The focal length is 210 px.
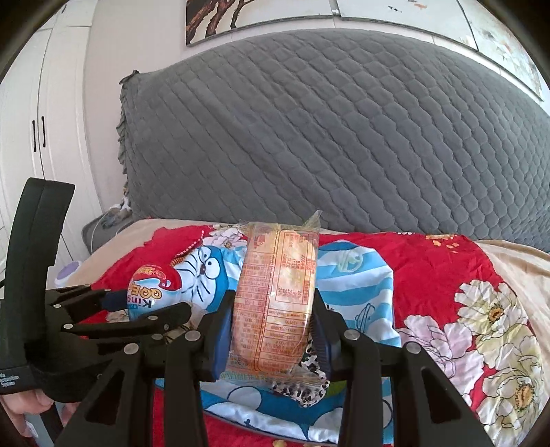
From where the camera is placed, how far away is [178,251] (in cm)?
41.5

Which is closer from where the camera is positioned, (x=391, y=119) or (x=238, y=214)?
(x=391, y=119)

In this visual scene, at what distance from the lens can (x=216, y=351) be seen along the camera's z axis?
0.221ft

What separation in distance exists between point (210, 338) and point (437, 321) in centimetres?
27.4

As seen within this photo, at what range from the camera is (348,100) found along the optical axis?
0.386 m

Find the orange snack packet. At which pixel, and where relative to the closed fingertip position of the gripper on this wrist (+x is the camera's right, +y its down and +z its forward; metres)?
[275, 296], offset (0.000, -0.010, -0.033)

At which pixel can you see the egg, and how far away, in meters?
(151, 285), 0.146 meters

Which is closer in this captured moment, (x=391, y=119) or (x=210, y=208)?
(x=391, y=119)

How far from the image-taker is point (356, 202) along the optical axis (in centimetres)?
46.5

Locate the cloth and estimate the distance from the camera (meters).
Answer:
(354,275), 0.252 meters

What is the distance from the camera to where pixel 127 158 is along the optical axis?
2.038ft

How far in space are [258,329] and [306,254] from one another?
0.143 ft

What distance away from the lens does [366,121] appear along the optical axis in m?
0.392

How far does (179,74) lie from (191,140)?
0.833ft

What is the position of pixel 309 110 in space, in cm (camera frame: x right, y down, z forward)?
(8.5, -30.2, 42.1)

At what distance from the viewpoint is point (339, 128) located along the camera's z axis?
0.418m

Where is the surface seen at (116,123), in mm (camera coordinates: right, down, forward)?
(-927, -693, 846)

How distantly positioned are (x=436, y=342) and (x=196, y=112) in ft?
2.323

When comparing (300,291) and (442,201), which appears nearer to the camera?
(300,291)

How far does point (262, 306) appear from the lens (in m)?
0.095
